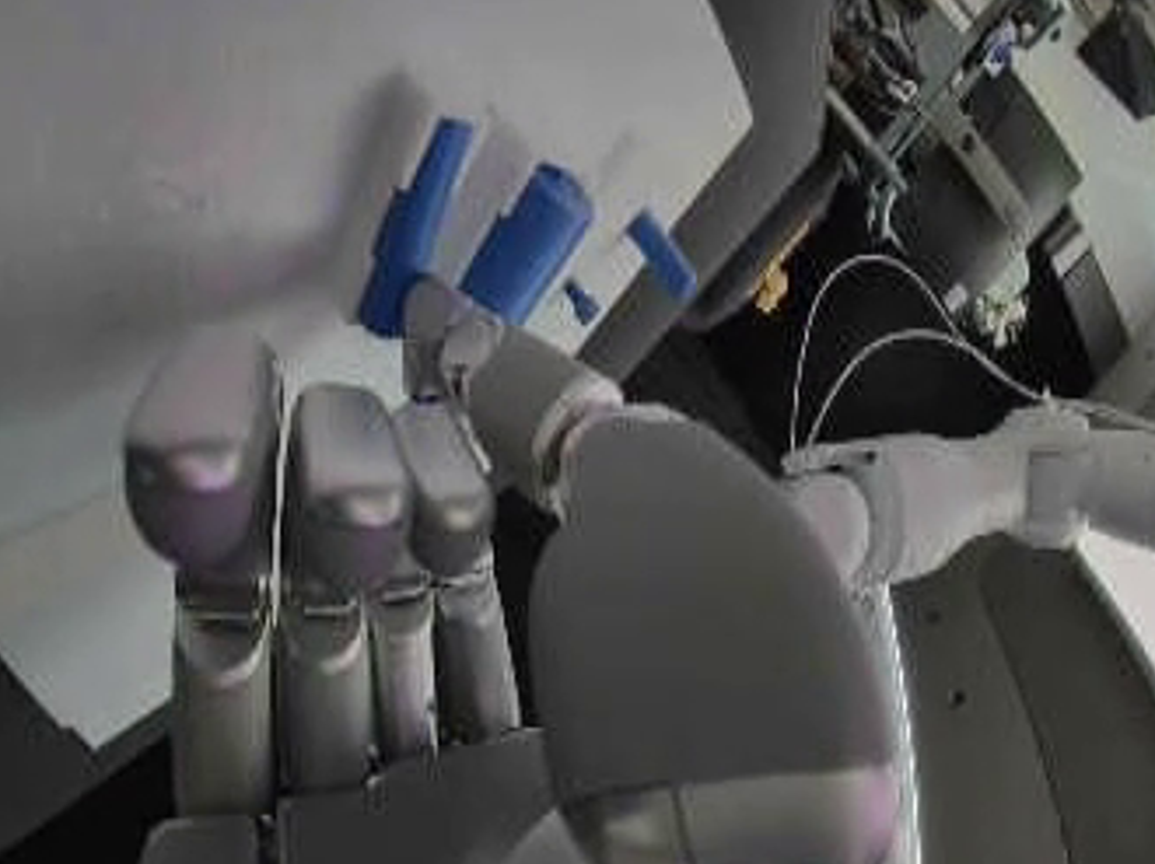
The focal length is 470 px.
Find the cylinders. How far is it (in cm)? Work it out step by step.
Pixel: (523, 239)
Edge pixels: (497, 219), (565, 269)
Span in the image = sqrt((565 - 497)^2 + (269 - 219)^2) = 84 px
Physical span: about 2.4 cm
Depth = focal length * physical span / span in the image = 470 * 2.4 / 84 = 13.4 cm
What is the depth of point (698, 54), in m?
0.160
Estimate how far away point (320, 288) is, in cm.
12.3
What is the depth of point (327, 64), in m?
0.076
